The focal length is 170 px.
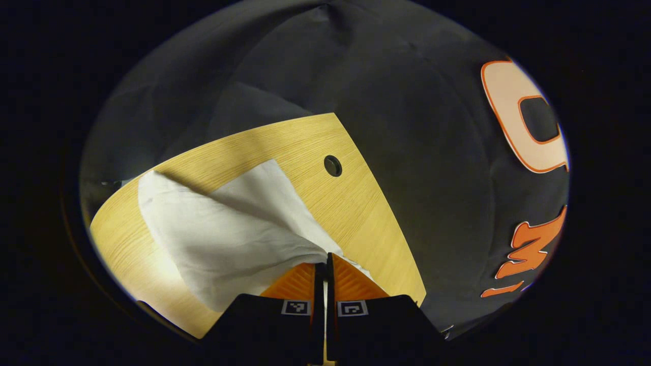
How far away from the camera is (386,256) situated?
16.67 inches

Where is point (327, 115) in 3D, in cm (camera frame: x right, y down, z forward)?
(0.6, -24.4, 44.9)

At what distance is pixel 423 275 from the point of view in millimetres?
549

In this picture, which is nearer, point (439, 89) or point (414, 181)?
point (439, 89)

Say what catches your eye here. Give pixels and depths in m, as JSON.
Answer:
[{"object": "light wooden table", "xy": [356, 203], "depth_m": 0.404}, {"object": "black booth wall", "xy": [432, 152], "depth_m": 0.325}]

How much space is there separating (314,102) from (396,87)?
0.250 metres

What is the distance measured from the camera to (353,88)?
349 mm

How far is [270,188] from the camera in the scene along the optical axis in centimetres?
26.3

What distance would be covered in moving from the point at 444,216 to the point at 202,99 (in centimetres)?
82.0

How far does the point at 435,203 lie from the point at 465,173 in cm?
14.0

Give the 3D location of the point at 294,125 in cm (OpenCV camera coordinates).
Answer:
(-7.3, -16.2, 35.4)

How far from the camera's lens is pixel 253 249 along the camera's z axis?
0.183 m

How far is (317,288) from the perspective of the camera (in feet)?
0.284

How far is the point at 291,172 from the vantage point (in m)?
0.311

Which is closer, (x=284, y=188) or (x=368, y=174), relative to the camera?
(x=284, y=188)

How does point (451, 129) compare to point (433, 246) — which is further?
point (433, 246)

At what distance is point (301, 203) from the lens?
296 millimetres

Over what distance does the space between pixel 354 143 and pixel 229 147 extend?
357 millimetres
